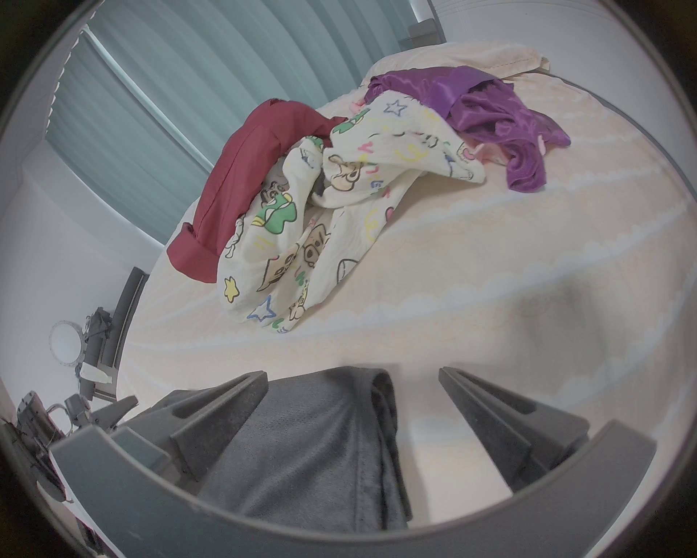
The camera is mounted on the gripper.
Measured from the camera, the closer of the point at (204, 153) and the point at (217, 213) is the point at (217, 213).
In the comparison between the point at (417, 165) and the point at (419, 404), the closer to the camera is the point at (419, 404).
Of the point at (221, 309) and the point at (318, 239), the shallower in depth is the point at (318, 239).
